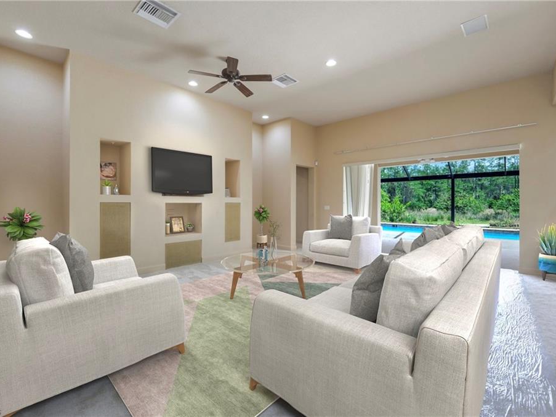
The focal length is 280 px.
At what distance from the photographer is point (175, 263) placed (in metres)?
4.61

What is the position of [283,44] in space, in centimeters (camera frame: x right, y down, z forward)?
(6, -200, 336)

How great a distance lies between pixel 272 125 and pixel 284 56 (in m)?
3.07

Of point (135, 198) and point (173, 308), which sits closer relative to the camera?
point (173, 308)

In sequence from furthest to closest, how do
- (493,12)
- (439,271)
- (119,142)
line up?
(119,142) > (493,12) > (439,271)

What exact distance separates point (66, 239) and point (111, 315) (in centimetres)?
61

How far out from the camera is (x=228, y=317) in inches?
100

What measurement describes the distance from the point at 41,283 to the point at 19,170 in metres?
3.19

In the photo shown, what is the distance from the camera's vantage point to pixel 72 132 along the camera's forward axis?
357cm

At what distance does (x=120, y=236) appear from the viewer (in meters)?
3.99

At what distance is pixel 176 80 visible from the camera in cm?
437

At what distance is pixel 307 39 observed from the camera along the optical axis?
10.7 feet

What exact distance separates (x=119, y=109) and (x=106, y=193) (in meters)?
1.23

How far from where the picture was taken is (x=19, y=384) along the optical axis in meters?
1.33

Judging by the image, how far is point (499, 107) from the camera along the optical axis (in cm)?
450

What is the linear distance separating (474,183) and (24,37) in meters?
8.53

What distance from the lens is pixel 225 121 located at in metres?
5.38

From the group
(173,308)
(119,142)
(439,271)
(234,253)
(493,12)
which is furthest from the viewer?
(234,253)

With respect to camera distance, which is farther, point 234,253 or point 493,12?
point 234,253

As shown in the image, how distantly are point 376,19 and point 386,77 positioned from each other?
1522 mm

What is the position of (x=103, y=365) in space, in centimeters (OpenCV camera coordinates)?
(-101, 91, 159)

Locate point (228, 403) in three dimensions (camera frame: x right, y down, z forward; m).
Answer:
(-0.27, 1.05, 1.49)

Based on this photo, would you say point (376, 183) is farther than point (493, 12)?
Yes
